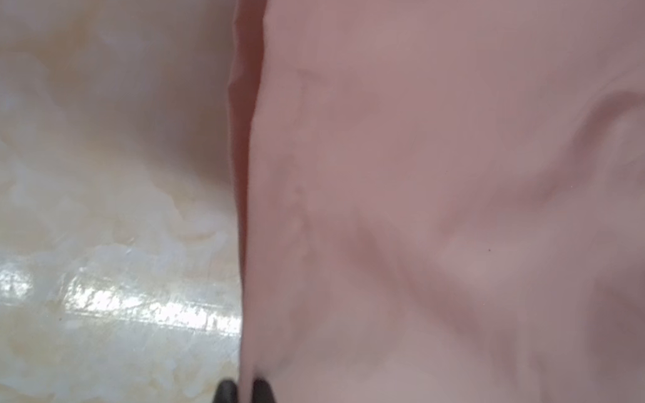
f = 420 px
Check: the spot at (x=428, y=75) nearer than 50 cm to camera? Yes
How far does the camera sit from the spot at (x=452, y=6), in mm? 206 mm
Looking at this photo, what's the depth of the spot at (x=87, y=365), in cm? 17.9 cm
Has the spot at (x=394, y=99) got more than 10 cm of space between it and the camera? Yes
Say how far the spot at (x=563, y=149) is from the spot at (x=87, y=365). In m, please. 0.263 m
